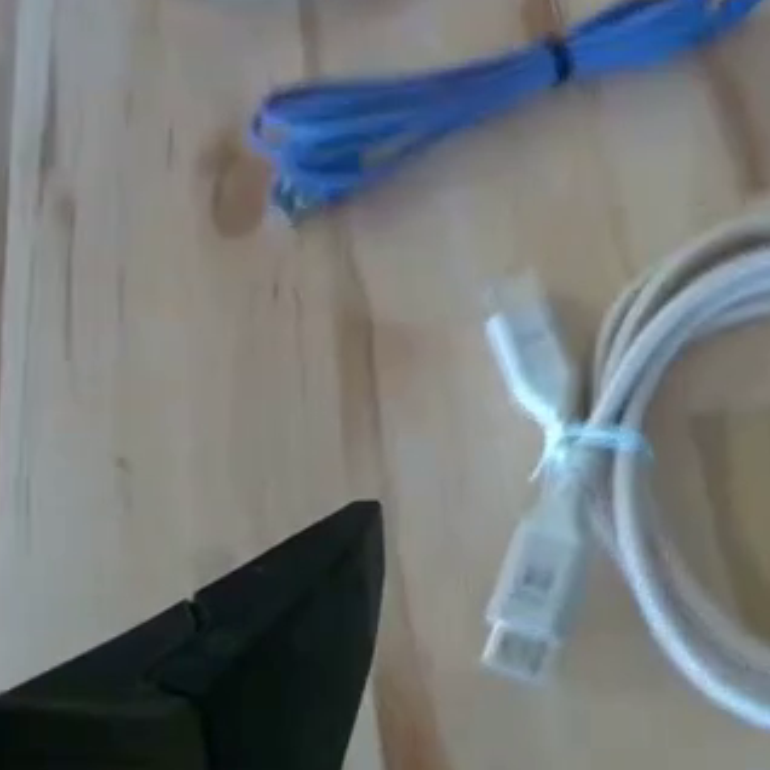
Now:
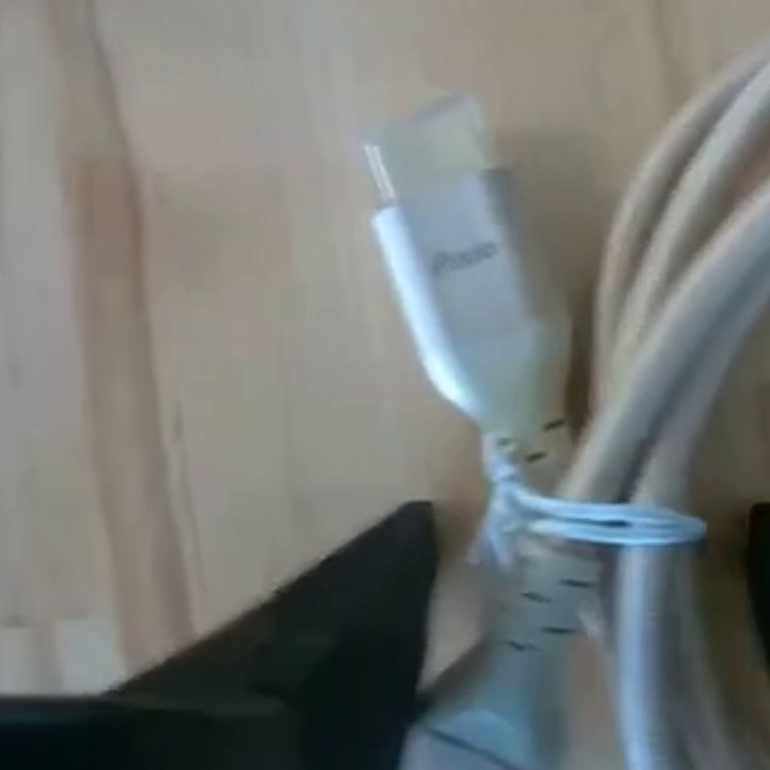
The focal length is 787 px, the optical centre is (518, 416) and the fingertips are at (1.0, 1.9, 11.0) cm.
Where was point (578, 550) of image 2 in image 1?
[594, 451]
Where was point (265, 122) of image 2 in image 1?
[433, 291]
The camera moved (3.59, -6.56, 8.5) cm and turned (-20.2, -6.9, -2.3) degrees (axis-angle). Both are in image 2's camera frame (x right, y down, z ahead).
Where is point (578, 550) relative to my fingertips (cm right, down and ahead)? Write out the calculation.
Match in image 1: (594, 451)
Lens distortion: small
Corrected for the turn = (594, 451) rotated by (20.2, 6.9, 2.3) degrees = (703, 168)
Disparity in y = 168 - 550 = -382 px
Pixels from centre = 168 - 416 = -248 px
Depth = (focal length × move down - pixels from centre × move ahead) / disparity = (787 × (-6.56) - (-248) × 8.5) / (-382) = (-5162.72 - (-2108)) / (-382) = -3054.72 / (-382) = 8.0 cm
Right of the camera = (x - centre x) × depth / focal length = (578 - 518) × 8.0 / 787 = 0.6 cm
Down from the camera = (y - centre y) × depth / focal length = (550 - 416) × 8.0 / 787 = 1.4 cm
From the fingertips = (right, down, depth) - fingertips = (0.6, 1.4, 8.0) - (1.0, 1.9, 11.0) = (-0.4, -0.5, -3.0) cm
Between the fingers? maybe
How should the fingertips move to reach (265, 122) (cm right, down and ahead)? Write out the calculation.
Match in image 1: (433, 291)
Lens distortion: small
Corrected for the turn = (433, 291) rotated by (20.2, 6.9, 2.3) degrees = (536, -25)
Disparity in x = 536 - 265 = 271 px
Pixels from centre = 536 - 518 = 18 px
Depth = (focal length × move right - pixels from centre × move ahead) / disparity = (787 × 3.59 - 18 × 8.5) / 271 = (2825.33 - 153) / 271 = 2672.33 / 271 = 9.9 cm
Right of the camera = (x - centre x) × depth / focal length = (265 - 518) × 9.9 / 787 = -3.2 cm
Down from the camera = (y - centre y) × depth / focal length = (122 - 416) × 9.9 / 787 = -3.7 cm
From the fingertips = (right, down, depth) - fingertips = (-3.2, -3.7, 9.9) - (1.0, 1.9, 11.0) = (-4.2, -5.6, -1.1) cm
Between the fingers? no
